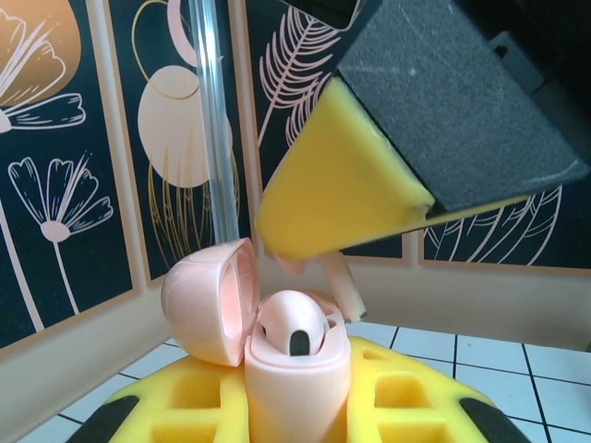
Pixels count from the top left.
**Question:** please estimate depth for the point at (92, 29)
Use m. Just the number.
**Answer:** 0.581

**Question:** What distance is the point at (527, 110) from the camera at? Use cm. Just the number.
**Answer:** 7.3

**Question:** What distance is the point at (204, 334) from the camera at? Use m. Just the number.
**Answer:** 0.066

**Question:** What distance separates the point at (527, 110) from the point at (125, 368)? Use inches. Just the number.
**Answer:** 27.5

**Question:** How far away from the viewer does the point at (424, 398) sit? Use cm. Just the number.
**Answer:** 6.4

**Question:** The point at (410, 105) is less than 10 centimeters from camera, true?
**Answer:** Yes.

